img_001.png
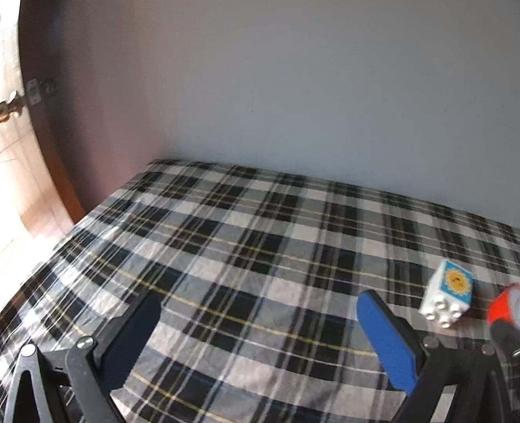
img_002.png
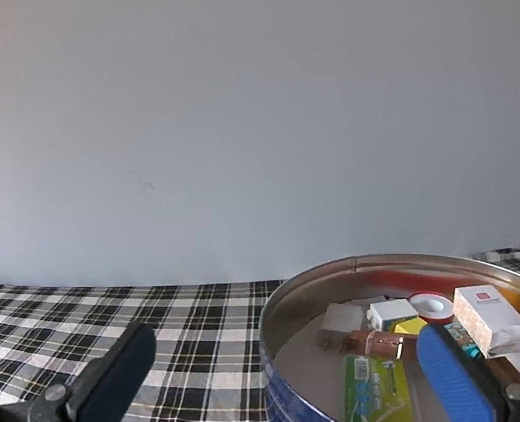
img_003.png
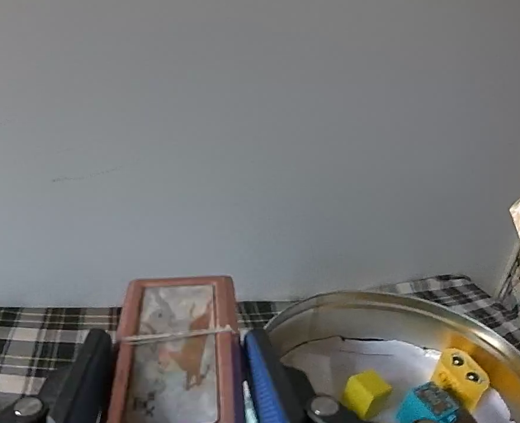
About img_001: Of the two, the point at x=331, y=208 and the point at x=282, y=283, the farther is the point at x=331, y=208.
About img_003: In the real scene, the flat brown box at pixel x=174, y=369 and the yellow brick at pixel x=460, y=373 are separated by 286 millimetres, point to point.
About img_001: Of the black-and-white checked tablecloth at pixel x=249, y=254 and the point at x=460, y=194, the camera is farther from the point at x=460, y=194.
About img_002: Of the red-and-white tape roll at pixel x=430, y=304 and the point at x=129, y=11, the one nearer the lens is the red-and-white tape roll at pixel x=430, y=304.
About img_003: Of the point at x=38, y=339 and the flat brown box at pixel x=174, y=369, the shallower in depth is the flat brown box at pixel x=174, y=369.
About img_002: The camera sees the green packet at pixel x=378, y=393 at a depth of 166 millimetres.
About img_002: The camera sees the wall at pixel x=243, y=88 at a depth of 377 millimetres.
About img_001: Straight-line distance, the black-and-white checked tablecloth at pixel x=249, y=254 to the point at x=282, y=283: 41 millimetres.
